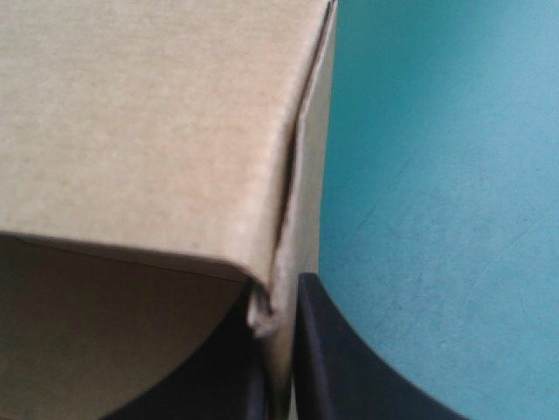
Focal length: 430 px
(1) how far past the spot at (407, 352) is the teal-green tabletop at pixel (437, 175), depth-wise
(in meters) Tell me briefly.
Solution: Estimated 0.053 metres.
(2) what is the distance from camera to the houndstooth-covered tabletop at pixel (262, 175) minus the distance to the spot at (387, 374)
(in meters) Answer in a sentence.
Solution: I don't see any houndstooth-covered tabletop in this image.
